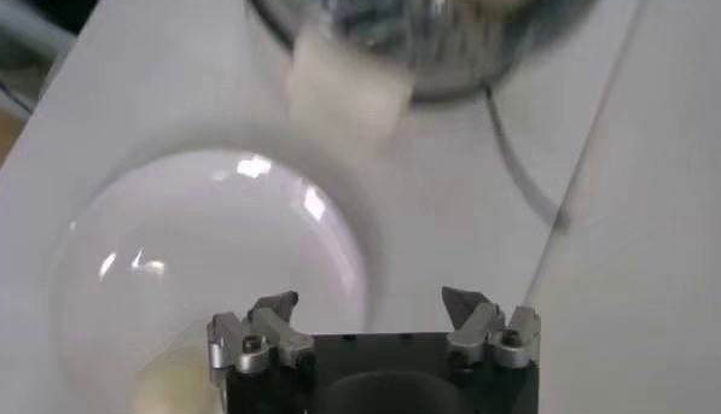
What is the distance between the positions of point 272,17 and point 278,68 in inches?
6.12

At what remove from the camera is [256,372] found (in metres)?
0.145

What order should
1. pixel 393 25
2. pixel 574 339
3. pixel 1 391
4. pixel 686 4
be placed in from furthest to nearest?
pixel 686 4 → pixel 574 339 → pixel 1 391 → pixel 393 25

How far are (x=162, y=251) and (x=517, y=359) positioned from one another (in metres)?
0.378

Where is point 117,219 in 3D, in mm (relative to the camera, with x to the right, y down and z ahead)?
(-243, 12, 395)

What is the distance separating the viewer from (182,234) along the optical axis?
0.420 metres

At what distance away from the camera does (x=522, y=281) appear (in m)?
0.513

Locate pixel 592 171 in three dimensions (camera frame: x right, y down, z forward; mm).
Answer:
(319, -48, 545)

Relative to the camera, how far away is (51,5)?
0.800 metres

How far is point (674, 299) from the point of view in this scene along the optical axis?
56.5 cm

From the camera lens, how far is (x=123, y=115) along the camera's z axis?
16.58 inches

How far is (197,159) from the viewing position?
0.408 metres

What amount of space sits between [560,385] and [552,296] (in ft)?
0.388

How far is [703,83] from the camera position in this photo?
59.7 centimetres

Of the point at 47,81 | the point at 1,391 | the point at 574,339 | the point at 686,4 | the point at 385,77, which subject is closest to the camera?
the point at 385,77

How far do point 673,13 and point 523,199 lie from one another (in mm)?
382

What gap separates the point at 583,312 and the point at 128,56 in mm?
636

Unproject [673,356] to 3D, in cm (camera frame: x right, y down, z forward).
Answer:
(44.7, 21.4, 55.9)

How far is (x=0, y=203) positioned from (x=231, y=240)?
22.4 cm

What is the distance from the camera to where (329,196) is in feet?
1.522

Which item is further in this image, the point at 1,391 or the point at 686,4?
the point at 686,4

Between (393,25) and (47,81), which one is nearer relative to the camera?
(393,25)

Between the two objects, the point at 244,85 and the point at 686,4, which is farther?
the point at 686,4
